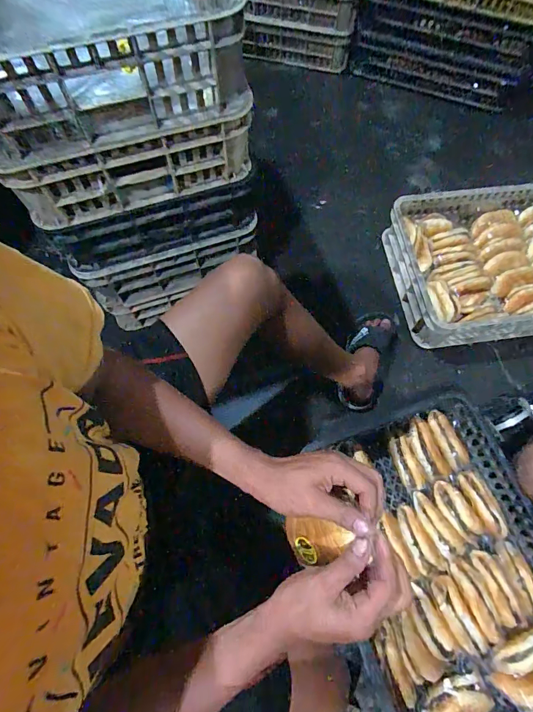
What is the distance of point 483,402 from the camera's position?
0.94 metres

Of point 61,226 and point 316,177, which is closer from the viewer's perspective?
point 61,226

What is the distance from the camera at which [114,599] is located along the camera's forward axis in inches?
13.43

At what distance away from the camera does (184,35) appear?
464 millimetres

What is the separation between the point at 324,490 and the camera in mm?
361

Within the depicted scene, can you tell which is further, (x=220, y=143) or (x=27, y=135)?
(x=220, y=143)

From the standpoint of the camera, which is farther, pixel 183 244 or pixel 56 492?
pixel 183 244

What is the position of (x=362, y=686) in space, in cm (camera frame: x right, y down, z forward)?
(20.0, 67.7, 76.1)

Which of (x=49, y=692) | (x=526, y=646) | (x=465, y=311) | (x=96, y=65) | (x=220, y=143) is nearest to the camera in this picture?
(x=49, y=692)

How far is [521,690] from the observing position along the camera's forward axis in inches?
27.11

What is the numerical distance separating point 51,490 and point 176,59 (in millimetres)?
542

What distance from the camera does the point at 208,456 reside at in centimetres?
39.8

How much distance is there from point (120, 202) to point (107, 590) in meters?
0.59

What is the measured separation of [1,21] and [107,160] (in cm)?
34.1

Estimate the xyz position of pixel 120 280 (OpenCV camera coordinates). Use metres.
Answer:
(-0.321, -0.169, 0.828)

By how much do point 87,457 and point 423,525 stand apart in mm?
720

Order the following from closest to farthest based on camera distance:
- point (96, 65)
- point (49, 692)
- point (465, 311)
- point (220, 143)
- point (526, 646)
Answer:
point (49, 692) < point (96, 65) < point (220, 143) < point (526, 646) < point (465, 311)

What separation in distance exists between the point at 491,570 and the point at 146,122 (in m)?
1.05

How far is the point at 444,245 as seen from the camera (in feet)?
3.48

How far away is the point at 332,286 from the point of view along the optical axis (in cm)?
94.1

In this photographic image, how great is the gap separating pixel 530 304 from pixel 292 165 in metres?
0.75

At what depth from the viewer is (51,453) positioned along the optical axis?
0.26m

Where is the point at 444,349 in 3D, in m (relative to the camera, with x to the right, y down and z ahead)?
(0.490, -0.019, 0.999)
